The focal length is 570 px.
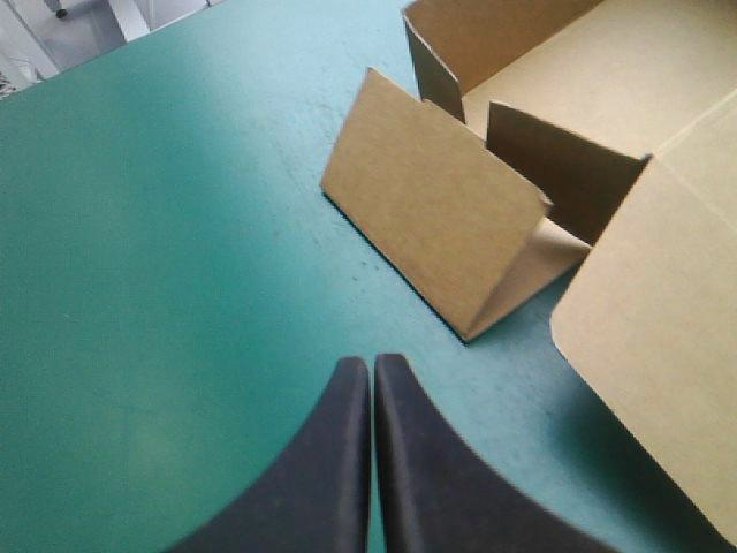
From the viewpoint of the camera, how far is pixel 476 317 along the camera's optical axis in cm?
34.8

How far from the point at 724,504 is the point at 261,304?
0.28 m

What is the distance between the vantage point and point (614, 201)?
296 millimetres

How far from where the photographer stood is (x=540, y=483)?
0.29 meters

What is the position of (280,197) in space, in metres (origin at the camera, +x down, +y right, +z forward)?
(-0.040, -0.067, 0.452)

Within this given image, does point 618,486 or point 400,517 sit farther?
point 618,486

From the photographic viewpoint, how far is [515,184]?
307 millimetres

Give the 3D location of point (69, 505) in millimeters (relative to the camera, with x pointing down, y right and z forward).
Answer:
(152, -174, 339)

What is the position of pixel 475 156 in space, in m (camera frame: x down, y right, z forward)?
(-0.053, 0.063, 0.326)

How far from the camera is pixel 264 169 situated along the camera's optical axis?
18.71 inches

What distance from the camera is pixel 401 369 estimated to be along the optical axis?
4.23 inches

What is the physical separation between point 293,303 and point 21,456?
196 mm

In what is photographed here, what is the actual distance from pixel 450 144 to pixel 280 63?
28.2 cm

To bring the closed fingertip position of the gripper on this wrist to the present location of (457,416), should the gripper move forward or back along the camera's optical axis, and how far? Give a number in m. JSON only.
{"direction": "forward", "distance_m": 0.198}

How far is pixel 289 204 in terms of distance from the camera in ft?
1.46

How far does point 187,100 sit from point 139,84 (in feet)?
0.24

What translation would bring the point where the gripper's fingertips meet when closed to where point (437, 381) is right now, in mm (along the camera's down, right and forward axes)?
(46, 41, 212)

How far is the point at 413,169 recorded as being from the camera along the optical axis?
1.191ft

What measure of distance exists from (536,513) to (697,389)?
0.615 feet

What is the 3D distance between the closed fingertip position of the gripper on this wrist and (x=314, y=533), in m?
0.06

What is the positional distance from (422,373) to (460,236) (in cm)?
8.4

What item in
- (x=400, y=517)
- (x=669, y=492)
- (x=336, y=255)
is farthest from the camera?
(x=336, y=255)

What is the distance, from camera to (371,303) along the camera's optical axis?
0.37m

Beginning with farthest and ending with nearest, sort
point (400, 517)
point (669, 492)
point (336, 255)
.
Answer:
point (336, 255), point (669, 492), point (400, 517)

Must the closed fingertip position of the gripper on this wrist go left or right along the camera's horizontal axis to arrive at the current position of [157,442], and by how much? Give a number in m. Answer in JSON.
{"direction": "left", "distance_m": 0.128}

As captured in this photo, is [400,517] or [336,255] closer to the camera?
[400,517]
